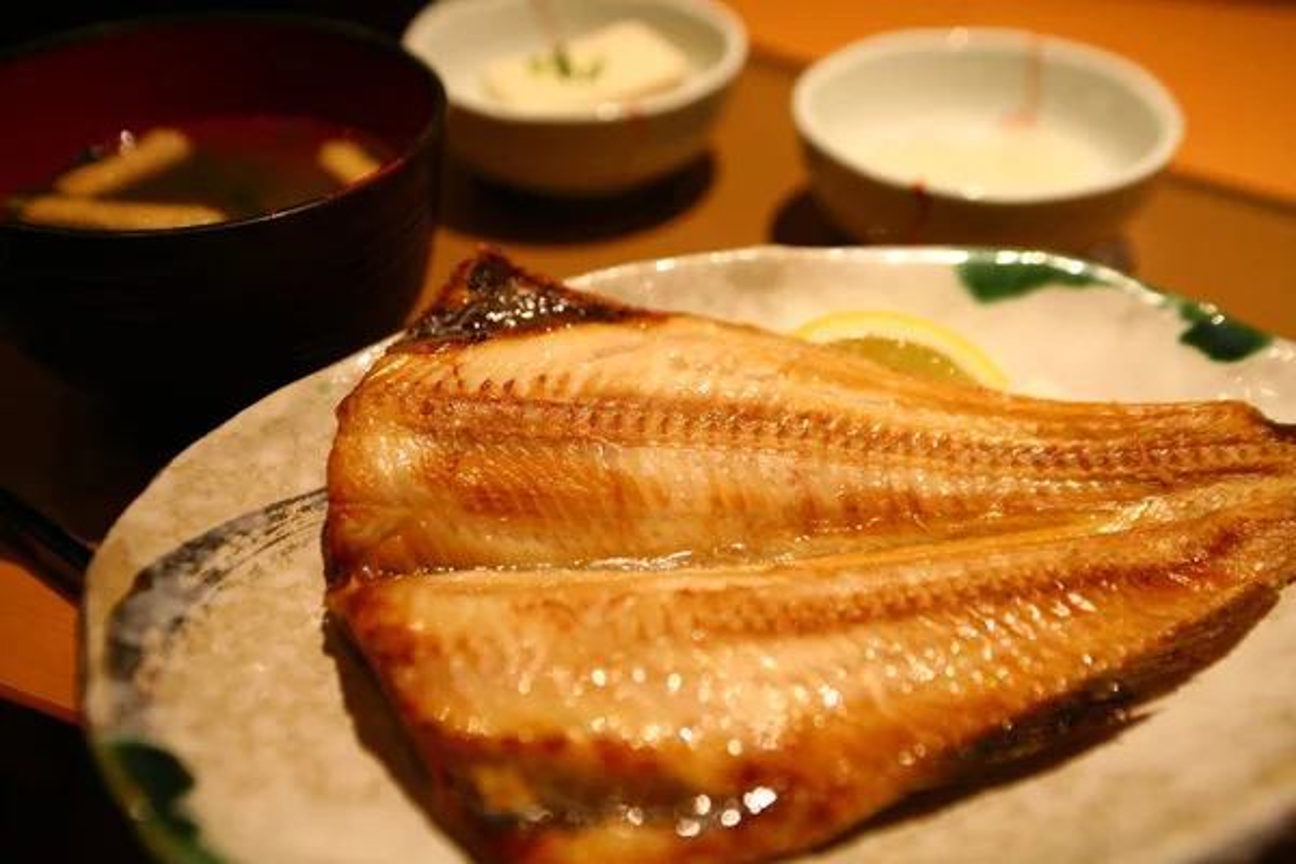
<question>Looking at this photo, what's the depth of point <469, 612>?</question>
<answer>Close to 25.9 centimeters.</answer>
<question>Looking at this photo, what's the depth of the lemon slice?</question>
<answer>Close to 33.3 centimeters.</answer>
<question>Looking at this photo, what's the depth of the white tofu block?</question>
<answer>Close to 42.1 centimeters.</answer>
<question>Looking at this photo, what's the depth of the white ceramic bowl seen at <966, 132>?</question>
<answer>Close to 43.0 centimeters.</answer>
<question>Looking at this photo, what's the depth of point <1037, 623>?</question>
<answer>Close to 26.3 centimeters.</answer>
<question>Looking at this photo, what's the depth of point <186, 664>?</question>
<answer>Close to 26.4 centimeters.</answer>
